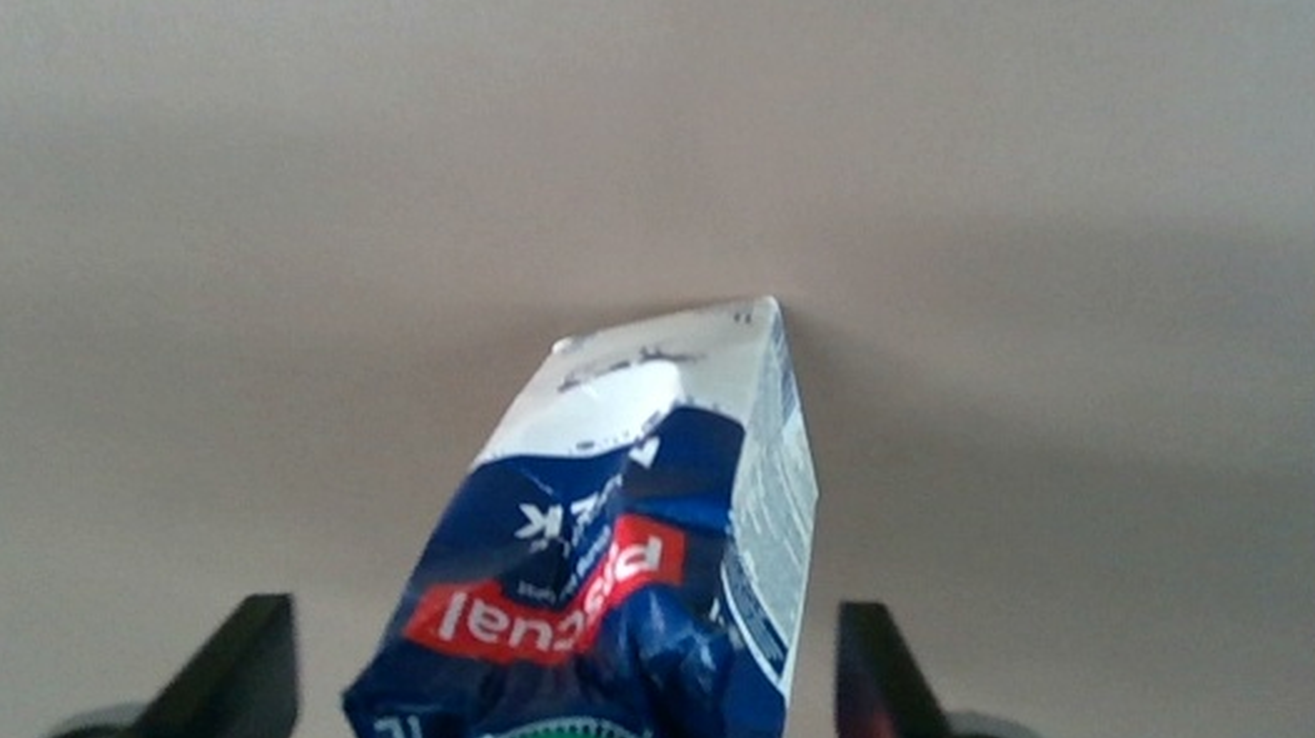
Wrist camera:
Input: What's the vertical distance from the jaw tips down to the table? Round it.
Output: 15 centimetres.
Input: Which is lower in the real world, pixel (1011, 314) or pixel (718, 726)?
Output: Pixel (1011, 314).
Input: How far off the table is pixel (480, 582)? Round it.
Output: 15 centimetres.
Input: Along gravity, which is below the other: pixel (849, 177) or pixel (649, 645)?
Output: Pixel (849, 177).
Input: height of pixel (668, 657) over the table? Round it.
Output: 18 centimetres.
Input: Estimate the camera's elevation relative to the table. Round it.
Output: 30 centimetres.
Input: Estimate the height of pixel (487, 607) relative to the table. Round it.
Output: 16 centimetres.
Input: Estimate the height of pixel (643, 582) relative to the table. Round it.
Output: 16 centimetres.
